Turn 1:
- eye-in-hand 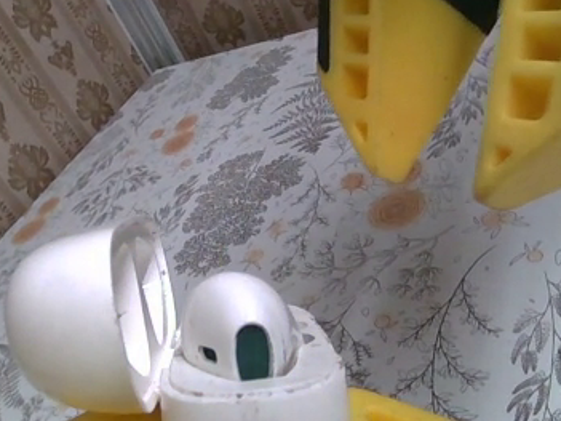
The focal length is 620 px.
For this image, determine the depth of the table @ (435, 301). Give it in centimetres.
34.8 centimetres
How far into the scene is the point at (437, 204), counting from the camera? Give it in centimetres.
41.1 centimetres
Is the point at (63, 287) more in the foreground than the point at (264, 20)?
Yes
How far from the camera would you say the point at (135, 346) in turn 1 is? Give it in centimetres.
7.3 centimetres
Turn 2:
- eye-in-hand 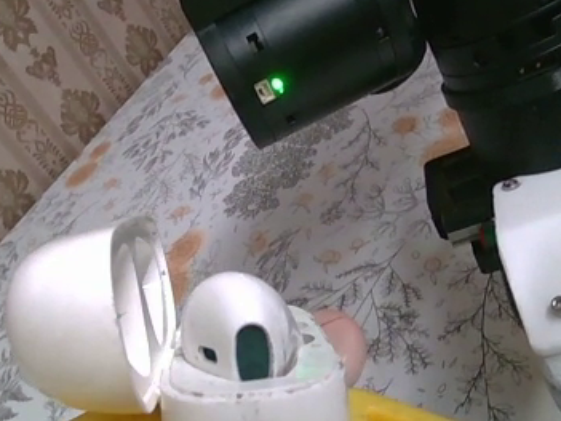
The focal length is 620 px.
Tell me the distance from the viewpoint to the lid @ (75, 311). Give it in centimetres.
6.6 centimetres
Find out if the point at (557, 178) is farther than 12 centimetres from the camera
Yes
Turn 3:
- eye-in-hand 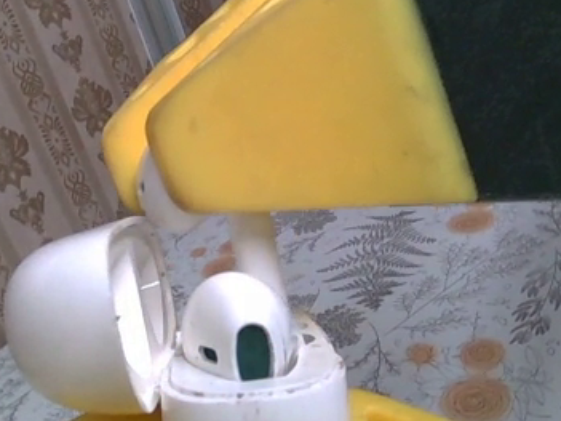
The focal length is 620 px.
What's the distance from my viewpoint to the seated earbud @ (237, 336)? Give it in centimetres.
6.6 centimetres
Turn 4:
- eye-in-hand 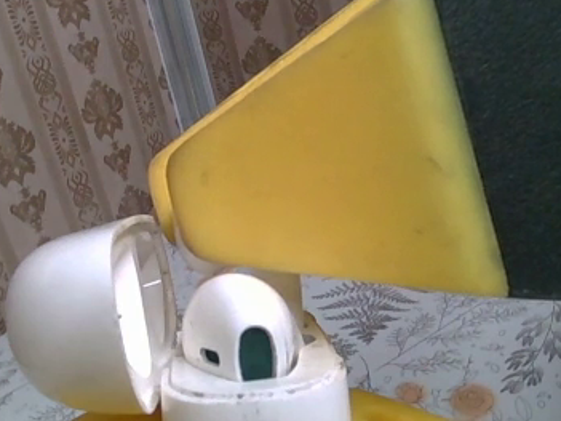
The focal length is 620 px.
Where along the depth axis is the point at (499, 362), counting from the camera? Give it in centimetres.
42.6 centimetres
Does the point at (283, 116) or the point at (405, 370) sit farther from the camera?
The point at (405, 370)
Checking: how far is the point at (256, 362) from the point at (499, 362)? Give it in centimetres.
40.0 centimetres
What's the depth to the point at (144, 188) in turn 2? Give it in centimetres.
57.1 centimetres
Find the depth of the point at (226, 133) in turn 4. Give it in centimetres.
7.4 centimetres
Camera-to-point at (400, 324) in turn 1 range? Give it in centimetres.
34.6 centimetres
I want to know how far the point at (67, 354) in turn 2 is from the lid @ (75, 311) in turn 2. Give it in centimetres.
0.5 centimetres
